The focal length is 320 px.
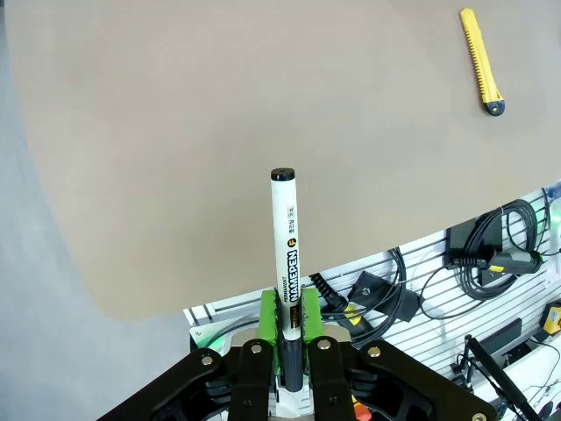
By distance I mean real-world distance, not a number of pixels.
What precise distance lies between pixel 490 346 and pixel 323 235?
0.62 metres

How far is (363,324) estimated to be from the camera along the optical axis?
1.847 ft

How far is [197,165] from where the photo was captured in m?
0.34

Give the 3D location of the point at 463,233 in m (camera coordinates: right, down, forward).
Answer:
(0.339, 0.018, 0.535)

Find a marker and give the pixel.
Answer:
(286,254)

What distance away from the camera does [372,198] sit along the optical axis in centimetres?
36.8

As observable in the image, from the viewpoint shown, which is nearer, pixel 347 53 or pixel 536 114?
pixel 347 53

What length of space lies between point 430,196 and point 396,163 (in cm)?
6.6

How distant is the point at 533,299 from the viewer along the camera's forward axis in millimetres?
626

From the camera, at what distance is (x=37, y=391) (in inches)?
50.33

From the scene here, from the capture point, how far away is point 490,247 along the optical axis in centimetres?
53.0

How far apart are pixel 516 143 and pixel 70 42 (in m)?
0.61

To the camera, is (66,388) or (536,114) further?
(66,388)

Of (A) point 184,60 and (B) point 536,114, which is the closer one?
(A) point 184,60

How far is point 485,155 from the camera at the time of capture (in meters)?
0.36

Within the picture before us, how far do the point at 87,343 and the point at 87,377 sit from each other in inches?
9.73

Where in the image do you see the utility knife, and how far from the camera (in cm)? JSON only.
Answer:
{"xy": [481, 62], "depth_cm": 30.8}

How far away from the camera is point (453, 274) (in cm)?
58.0

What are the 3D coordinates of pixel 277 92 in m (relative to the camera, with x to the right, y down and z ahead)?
(-0.008, -0.143, 0.323)
